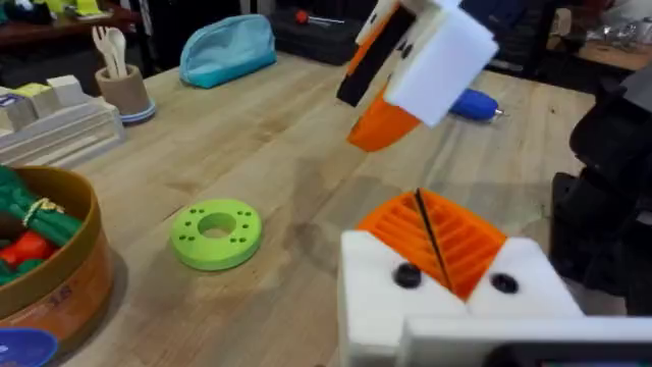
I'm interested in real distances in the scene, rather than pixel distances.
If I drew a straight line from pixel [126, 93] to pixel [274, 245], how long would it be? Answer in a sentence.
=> The Euclidean distance from pixel [126, 93] to pixel [274, 245] measures 335 mm.
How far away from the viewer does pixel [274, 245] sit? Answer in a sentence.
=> The camera is separated from pixel [274, 245] by 383 mm.
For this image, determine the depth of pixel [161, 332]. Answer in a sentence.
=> The camera sees pixel [161, 332] at a depth of 300 mm.
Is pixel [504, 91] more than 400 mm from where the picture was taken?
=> yes
